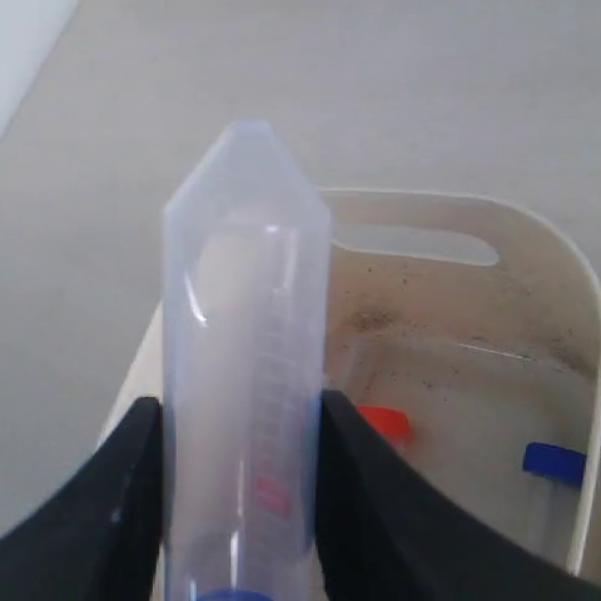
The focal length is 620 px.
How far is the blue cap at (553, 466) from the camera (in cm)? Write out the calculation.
Actual size ≈ 1.5 cm
Opposite edges: (549, 479), (560, 447)
Size in the image = √((560 − 549)² + (479 − 447)²) = 34 px
Depth = focal length × actual size ÷ size in the image = 620 × 1.5 ÷ 34 = 27.4 cm
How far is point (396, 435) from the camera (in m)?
0.324
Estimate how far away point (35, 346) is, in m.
0.550
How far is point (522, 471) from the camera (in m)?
0.295
